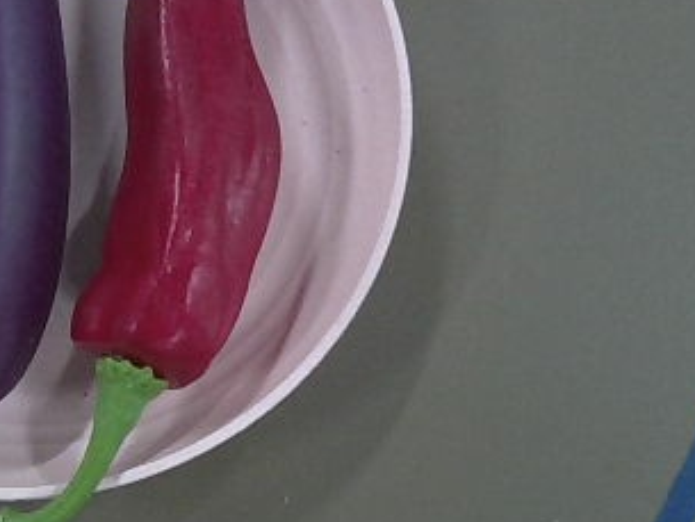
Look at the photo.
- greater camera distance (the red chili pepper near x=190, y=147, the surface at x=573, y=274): the surface at x=573, y=274
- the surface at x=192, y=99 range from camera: 0.27 m
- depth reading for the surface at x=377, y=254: 0.27 m
